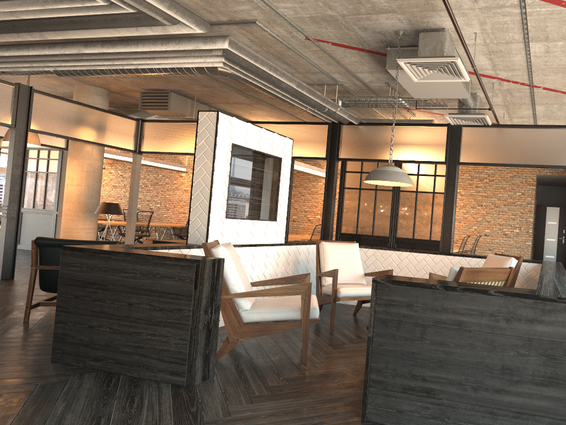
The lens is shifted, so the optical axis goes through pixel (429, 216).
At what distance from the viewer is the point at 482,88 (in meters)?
5.20

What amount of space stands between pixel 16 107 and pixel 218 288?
5.78m

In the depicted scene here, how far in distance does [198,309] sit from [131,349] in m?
0.58

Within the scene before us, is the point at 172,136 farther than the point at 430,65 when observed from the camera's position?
Yes

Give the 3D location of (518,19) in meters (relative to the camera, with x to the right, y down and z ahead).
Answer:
(0.82, -1.81, 4.21)

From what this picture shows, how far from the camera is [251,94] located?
7481mm

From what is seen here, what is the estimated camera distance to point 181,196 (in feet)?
45.4

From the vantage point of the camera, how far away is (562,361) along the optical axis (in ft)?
7.88

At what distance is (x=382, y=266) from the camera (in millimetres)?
6316

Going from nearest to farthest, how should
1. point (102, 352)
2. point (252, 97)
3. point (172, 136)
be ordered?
1. point (102, 352)
2. point (252, 97)
3. point (172, 136)

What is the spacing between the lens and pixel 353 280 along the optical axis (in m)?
5.49

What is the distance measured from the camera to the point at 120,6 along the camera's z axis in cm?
372

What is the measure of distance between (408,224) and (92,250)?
17.4ft

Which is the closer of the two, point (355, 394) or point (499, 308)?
point (499, 308)

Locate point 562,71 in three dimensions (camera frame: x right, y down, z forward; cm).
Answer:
(157, -172, 543)

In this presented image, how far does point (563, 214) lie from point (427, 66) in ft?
32.5

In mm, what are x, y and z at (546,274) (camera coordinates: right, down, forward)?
(978, 476, 3802)

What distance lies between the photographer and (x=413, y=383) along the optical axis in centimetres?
260

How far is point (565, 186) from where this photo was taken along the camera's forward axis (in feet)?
44.0

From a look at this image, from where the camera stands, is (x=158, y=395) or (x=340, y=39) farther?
(x=340, y=39)

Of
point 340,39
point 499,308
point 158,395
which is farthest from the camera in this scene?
point 340,39

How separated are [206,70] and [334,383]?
4027 millimetres

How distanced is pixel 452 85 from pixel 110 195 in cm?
1375
